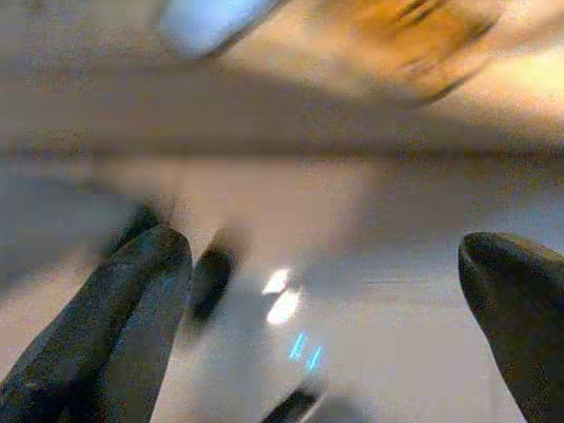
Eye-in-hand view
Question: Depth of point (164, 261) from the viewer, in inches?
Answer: It's roughly 3.4 in from the lens.

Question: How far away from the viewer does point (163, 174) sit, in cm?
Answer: About 85.8 cm from the camera.

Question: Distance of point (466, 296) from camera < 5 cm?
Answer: no

